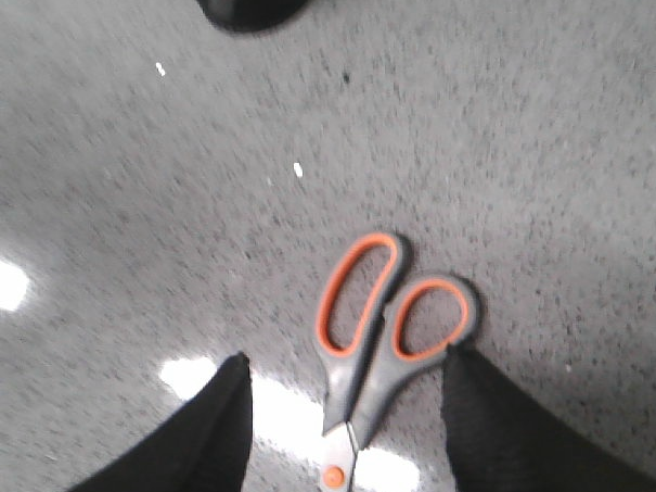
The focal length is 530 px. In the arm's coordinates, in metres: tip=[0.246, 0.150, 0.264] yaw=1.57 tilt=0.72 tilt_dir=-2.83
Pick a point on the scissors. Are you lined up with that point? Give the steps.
Scissors: pixel (367, 370)
Going straight down, the gripper lands at: (434, 404)
Gap right in the image: about -0.030 m
Gap up in the image: about 0.017 m
Image right, in the arm's axes = (cos(yaw), sin(yaw)) = (cos(1.57), sin(1.57)) = (0.001, 1.000)
Image up, in the arm's axes = (-sin(yaw), cos(yaw)) = (-1.000, 0.001)
Move = gap right * image right + gap up * image up = -0.030 * (0.001, 1.000) + 0.017 * (-1.000, 0.001) = (-0.017, -0.030) m
Target = tip + move = (0.246, 0.150) + (-0.017, -0.030) = (0.229, 0.120) m
Distance to move = sqrt((-0.017)^2 + (-0.030)^2) = 0.034 m
Lined up (within 0.02 m)? 0.034 >= 0.02, so no
